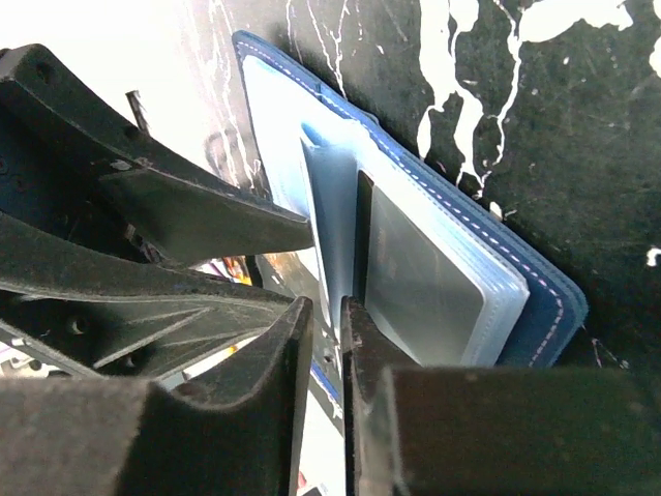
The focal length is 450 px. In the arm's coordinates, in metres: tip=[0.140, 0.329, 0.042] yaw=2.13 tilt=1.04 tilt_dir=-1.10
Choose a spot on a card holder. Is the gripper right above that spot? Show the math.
Card holder: at (326, 144)
Where the gripper would land: (366, 285)
Offset right in the image ~ -0.023 m
Offset up in the image ~ 0.044 m
Image right, in the arm's axes = (cos(yaw), sin(yaw)) = (cos(2.13), sin(2.13)) = (-0.531, 0.848)
Image up, in the arm's axes = (-sin(yaw), cos(yaw)) = (-0.848, -0.531)
Move = offset right * image right + offset up * image up = -0.023 * (-0.531, 0.848) + 0.044 * (-0.848, -0.531) = (-0.025, -0.043) m
New position = tip + move = (0.140, 0.329) + (-0.025, -0.043) = (0.115, 0.286) m
Length of the move = sqrt((-0.025)**2 + (-0.043)**2) = 0.050 m
Lined up (within 0.02 m)? 0.050 >= 0.02, so no
